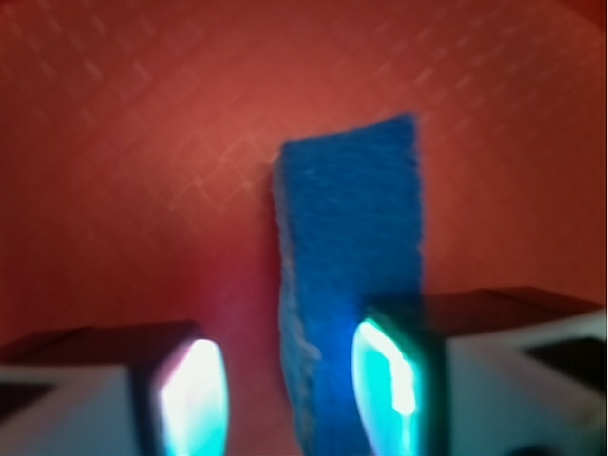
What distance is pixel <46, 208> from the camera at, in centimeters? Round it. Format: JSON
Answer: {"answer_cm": 8}
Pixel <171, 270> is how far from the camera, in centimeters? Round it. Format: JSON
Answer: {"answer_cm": 8}
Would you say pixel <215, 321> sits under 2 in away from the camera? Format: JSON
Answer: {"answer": false}
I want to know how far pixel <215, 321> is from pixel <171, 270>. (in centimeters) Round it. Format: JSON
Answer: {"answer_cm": 2}
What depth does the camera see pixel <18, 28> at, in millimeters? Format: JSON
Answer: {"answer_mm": 71}
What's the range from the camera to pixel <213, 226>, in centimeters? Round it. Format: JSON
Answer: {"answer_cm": 8}
